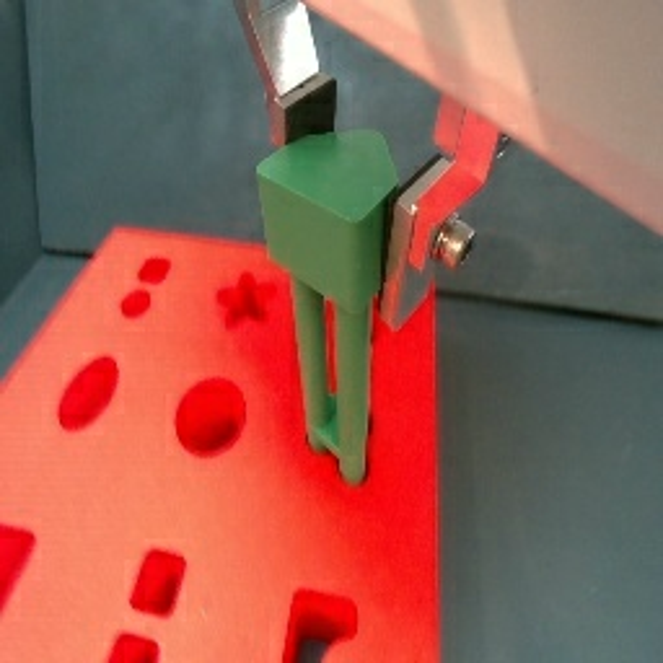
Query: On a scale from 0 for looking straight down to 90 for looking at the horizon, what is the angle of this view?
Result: 45 deg.
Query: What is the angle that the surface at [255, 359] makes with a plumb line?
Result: 89 deg.
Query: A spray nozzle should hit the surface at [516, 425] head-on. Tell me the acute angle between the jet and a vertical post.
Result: 0 deg.
